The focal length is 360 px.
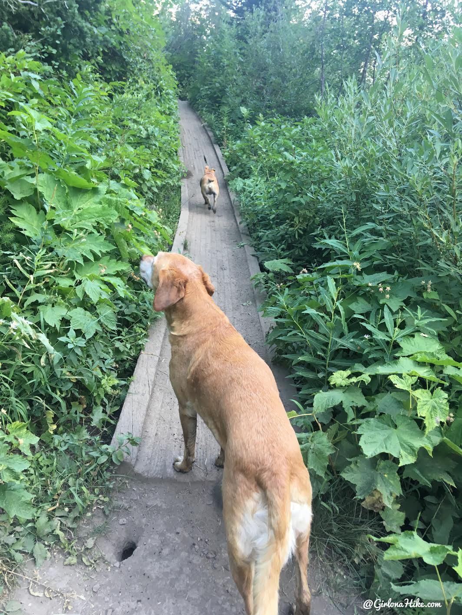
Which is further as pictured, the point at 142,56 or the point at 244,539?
the point at 142,56

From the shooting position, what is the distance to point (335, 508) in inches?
95.7

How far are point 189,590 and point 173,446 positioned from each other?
3.42 ft

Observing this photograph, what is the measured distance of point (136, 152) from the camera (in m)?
5.48

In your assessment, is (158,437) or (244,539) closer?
(244,539)

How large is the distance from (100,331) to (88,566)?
5.60ft

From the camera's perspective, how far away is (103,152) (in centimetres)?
488

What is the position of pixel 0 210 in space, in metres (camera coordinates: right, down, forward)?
(-1.94, -0.81, 3.02)

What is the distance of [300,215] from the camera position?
16.7ft

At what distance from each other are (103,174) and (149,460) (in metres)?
2.94

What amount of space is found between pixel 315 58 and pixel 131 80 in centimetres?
697

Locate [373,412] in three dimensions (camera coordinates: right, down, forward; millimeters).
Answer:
(1031, 758, 2592)

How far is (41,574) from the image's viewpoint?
211 cm

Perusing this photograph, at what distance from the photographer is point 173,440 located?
308 centimetres

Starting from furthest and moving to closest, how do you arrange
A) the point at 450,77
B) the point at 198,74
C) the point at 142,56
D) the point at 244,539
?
the point at 198,74, the point at 142,56, the point at 450,77, the point at 244,539

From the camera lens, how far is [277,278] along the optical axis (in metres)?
5.07

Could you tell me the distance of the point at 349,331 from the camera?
3.27 meters

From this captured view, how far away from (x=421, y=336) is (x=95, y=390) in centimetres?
257

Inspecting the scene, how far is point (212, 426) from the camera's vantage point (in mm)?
2338

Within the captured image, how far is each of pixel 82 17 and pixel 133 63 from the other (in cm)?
283

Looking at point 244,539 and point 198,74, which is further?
point 198,74

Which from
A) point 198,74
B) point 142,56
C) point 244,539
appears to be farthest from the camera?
point 198,74

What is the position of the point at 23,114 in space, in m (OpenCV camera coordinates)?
(-1.76, -1.64, 3.04)
